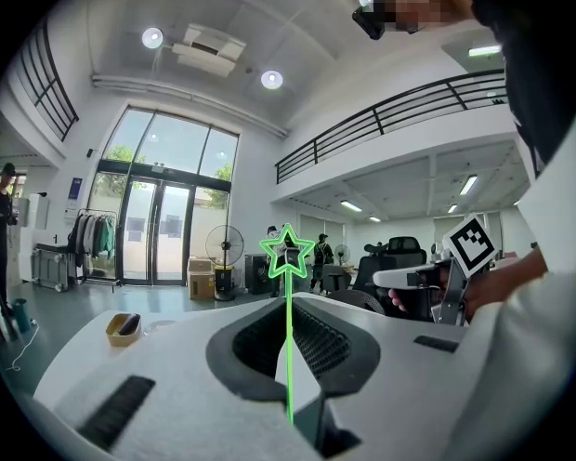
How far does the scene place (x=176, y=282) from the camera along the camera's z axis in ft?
8.965

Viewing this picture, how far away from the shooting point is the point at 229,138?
384.8 centimetres

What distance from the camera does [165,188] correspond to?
8.824ft

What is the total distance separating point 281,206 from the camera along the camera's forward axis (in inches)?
184.61

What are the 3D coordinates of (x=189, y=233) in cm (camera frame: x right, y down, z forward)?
(-242.7, 8.4, 302.1)

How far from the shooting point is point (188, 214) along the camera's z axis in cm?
303.2

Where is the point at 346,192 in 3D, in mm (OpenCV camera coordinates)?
(1607, -1041, 3641)

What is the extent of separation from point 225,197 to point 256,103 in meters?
3.653

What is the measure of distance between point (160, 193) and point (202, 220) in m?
1.243

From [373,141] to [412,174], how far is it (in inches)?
56.89

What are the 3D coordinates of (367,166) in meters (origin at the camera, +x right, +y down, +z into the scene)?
(1.428, -1.143, 2.192)

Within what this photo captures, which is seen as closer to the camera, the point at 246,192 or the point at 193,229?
the point at 193,229

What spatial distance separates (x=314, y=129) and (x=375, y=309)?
4314 mm

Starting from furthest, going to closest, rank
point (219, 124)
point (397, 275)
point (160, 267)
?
point (219, 124)
point (160, 267)
point (397, 275)

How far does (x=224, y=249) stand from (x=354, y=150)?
3.198 m

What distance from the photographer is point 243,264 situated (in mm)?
3239

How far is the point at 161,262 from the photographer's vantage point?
2557 millimetres

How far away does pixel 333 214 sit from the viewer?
6.691 metres

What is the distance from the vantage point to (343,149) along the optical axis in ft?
9.196

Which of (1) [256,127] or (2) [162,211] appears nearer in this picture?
(2) [162,211]

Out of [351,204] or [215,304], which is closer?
[215,304]

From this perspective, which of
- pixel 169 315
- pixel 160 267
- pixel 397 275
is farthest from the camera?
pixel 160 267

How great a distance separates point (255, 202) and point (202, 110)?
3.282 m
